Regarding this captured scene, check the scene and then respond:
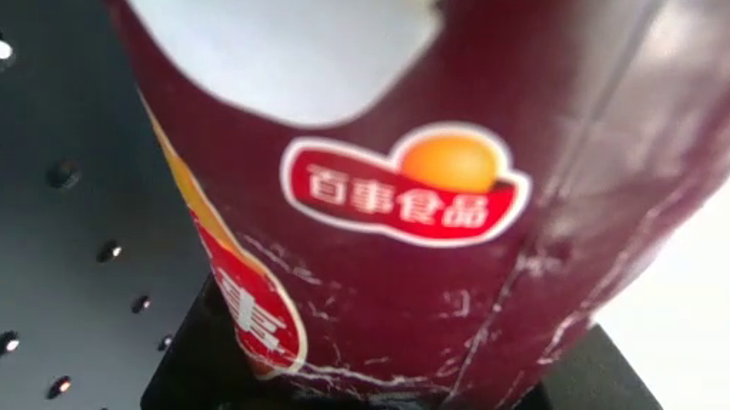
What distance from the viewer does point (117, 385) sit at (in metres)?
0.126

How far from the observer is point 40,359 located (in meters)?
0.097

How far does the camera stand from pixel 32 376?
3.78 inches

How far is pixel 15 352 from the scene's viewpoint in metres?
0.089

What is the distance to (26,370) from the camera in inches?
3.69

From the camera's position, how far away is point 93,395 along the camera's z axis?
119 millimetres

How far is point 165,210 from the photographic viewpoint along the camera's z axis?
11.2cm

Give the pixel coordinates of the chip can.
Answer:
(479,227)

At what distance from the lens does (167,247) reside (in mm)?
118
